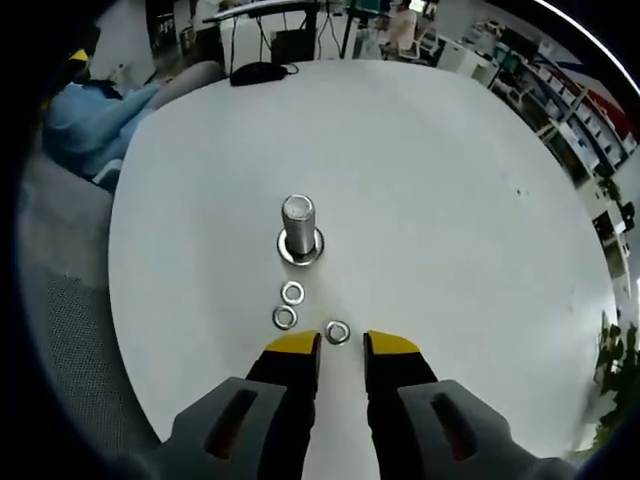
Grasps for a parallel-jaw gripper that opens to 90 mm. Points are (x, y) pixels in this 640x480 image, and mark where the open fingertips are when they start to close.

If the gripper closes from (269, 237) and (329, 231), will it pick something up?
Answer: Yes

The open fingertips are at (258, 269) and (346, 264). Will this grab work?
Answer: No

